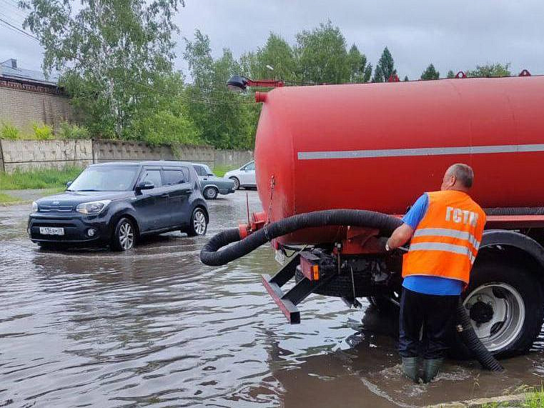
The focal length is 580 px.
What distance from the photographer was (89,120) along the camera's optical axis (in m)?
39.8

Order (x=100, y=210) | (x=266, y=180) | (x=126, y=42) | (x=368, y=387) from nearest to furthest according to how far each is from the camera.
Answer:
1. (x=368, y=387)
2. (x=266, y=180)
3. (x=100, y=210)
4. (x=126, y=42)

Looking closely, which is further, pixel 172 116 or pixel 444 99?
pixel 172 116

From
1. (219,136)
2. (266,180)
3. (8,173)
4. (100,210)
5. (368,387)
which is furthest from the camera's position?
(219,136)

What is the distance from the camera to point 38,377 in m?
4.83

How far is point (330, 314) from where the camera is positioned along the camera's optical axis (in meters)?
6.77

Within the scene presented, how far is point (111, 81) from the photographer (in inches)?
1504

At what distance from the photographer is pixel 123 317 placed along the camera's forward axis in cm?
665

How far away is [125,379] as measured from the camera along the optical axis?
15.7ft

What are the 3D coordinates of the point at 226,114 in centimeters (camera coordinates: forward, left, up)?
(6194, 482, 958)

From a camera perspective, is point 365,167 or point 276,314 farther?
point 276,314

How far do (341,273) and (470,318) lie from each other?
4.05ft

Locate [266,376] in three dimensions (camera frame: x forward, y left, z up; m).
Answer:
(4.87, 0.04, -1.45)

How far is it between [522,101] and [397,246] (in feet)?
6.61

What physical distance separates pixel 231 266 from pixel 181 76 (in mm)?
55352

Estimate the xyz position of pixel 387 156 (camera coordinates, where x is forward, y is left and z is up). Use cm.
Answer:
(512, -103, 42)

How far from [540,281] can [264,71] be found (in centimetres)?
6312

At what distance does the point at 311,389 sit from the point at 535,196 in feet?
8.95

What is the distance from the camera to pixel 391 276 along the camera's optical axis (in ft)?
17.9

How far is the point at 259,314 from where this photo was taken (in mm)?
6814

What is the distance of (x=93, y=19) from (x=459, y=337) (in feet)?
124

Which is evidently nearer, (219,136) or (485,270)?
(485,270)

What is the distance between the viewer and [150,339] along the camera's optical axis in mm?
5846
